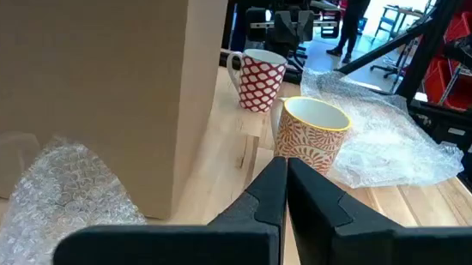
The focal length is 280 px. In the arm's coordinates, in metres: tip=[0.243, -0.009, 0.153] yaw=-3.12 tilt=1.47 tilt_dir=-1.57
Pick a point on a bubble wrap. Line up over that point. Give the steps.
Bubble wrap: pixel (69, 196)
Going straight down, the gripper lands: below the picture
Offset right in the picture ≈ -0.136 m
Offset up in the picture ≈ 0.071 m
Picture right, in the arm's axes = (cos(yaw), sin(yaw)) = (cos(-3.12), sin(-3.12)) = (-1.000, -0.022)
Picture up, in the arm's axes = (-sin(yaw), cos(yaw)) = (0.022, -1.000)
Move = offset right × picture right + offset up × picture up = -0.136 × (-1.000, -0.022) + 0.071 × (0.022, -1.000) = (0.138, -0.068) m
Target = tip + move = (0.243, -0.009) + (0.138, -0.068) = (0.381, -0.077) m
Distance to move = √(0.138² + (-0.068)²) = 0.154 m
Lined up before the move (within 0.02 m)? 0.154 ≥ 0.02, so no
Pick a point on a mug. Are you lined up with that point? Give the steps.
Mug: pixel (257, 85)
Going straight down, the gripper lands: below the picture
Offset right in the picture ≈ -0.003 m
Offset up in the picture ≈ 0.386 m
Picture right, in the arm's axes = (cos(yaw), sin(yaw)) = (cos(-3.12), sin(-3.12)) = (-1.000, -0.022)
Picture up, in the arm's axes = (-sin(yaw), cos(yaw)) = (0.022, -1.000)
Move = offset right × picture right + offset up × picture up = -0.003 × (-1.000, -0.022) + 0.386 × (0.022, -1.000) = (0.011, -0.386) m
Target = tip + move = (0.243, -0.009) + (0.011, -0.386) = (0.254, -0.395) m
Distance to move = √(0.011² + (-0.386)²) = 0.386 m
Lined up (within 0.02 m)? 0.386 ≥ 0.02, so no
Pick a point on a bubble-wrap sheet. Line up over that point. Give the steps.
Bubble-wrap sheet: pixel (390, 154)
Going straight down, the gripper lands: below the picture
Offset right in the picture ≈ 0.236 m
Offset up in the picture ≈ 0.301 m
Picture right, in the arm's axes = (cos(yaw), sin(yaw)) = (cos(-3.12), sin(-3.12)) = (-1.000, -0.022)
Picture up, in the arm's axes = (-sin(yaw), cos(yaw)) = (0.022, -1.000)
Move = offset right × picture right + offset up × picture up = 0.236 × (-1.000, -0.022) + 0.301 × (0.022, -1.000) = (-0.229, -0.306) m
Target = tip + move = (0.243, -0.009) + (-0.229, -0.306) = (0.014, -0.315) m
Distance to move = √((-0.229)² + (-0.306)²) = 0.382 m
Lined up before the move (within 0.02 m)? 0.382 ≥ 0.02, so no
